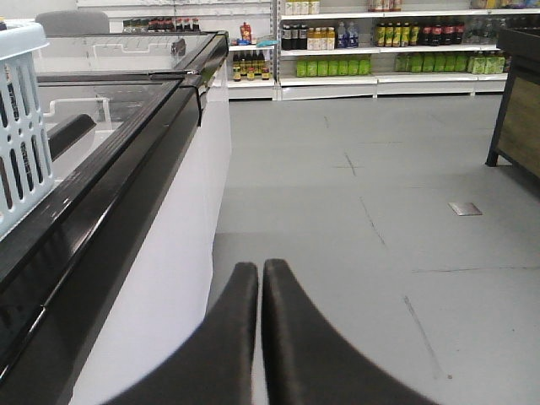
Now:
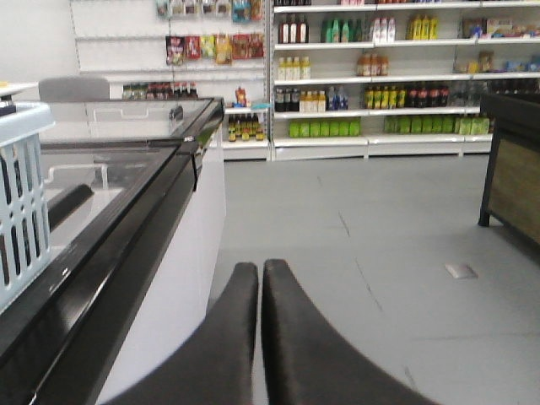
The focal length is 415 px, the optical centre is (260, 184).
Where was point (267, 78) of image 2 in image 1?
[274, 13]
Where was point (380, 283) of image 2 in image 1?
[384, 222]
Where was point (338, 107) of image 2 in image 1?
[348, 44]
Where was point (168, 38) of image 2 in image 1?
out of view
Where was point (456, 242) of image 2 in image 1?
[463, 182]
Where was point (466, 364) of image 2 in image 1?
[465, 297]
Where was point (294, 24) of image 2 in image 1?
out of view
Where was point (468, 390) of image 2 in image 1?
[466, 321]
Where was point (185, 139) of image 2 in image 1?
[188, 72]
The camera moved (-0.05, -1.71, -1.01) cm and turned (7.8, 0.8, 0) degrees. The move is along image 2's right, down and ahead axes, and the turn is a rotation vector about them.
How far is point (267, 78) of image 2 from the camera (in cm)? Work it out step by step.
In image 1: (274, 13)
Lens distortion: small
With the camera's turn undone = (274, 13) rotated by (-7.8, -0.8, 0) degrees = (268, 76)
Parallax in y = 76 - 78 = -2 px, too small to triangulate
Estimated depth ~ 415.6 cm
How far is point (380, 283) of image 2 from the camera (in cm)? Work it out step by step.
In image 1: (384, 222)
Lens distortion: small
With the camera's turn undone = (384, 222) rotated by (-7.8, -0.8, 0) degrees = (380, 280)
Parallax in y = 280 - 283 = -3 px, too small to triangulate
Estimated depth ~ 193.9 cm
